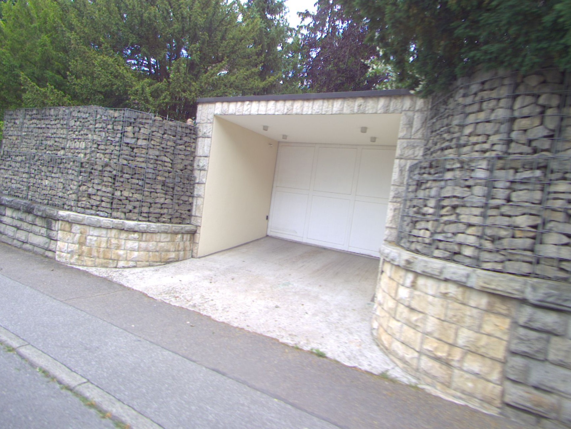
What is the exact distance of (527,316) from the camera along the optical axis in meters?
2.88

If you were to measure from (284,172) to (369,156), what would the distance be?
2.32 meters

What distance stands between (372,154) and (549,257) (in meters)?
5.50

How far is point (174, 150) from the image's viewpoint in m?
7.19

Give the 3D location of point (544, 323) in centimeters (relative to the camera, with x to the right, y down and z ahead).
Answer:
(206, 83, 281)

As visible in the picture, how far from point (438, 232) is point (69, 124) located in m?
7.31

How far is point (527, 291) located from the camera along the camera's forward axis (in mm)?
2869

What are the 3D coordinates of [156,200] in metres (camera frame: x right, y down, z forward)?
(-2.54, -0.27, 6.91)

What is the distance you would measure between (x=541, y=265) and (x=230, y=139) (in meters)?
6.24

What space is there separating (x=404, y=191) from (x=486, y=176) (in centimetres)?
201

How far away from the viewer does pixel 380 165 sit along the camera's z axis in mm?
8091

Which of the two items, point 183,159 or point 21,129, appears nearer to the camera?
point 183,159

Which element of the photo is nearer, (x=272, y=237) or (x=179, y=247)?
(x=179, y=247)

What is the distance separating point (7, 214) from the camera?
767 cm

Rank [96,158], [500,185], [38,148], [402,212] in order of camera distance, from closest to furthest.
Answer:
[500,185] < [402,212] < [96,158] < [38,148]

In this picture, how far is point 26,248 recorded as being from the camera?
7236mm

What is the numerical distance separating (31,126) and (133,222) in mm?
3923

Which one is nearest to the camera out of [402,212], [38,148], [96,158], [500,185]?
[500,185]

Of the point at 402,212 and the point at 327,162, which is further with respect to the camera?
the point at 327,162

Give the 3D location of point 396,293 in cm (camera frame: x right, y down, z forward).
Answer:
(122, 84, 389)

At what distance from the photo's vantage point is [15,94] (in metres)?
8.84

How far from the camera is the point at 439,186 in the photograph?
3713 millimetres

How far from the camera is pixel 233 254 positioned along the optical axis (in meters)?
7.92
